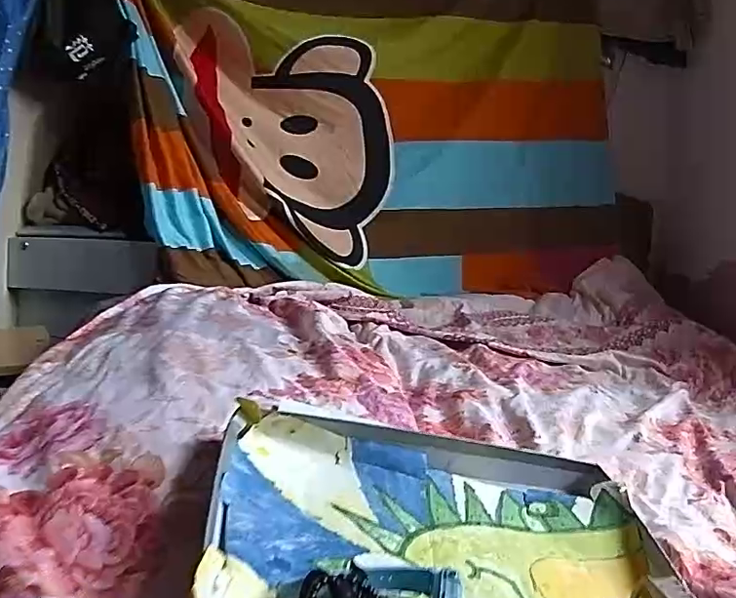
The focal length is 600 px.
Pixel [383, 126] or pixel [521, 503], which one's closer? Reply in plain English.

Pixel [521, 503] is nearer.

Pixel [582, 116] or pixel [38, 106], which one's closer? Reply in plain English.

Pixel [38, 106] is nearer.

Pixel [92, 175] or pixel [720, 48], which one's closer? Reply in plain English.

Pixel [92, 175] is nearer.

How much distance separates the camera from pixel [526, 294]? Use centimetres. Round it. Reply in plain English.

That's 170 cm.

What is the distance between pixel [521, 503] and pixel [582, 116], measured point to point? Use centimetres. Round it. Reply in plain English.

161 cm

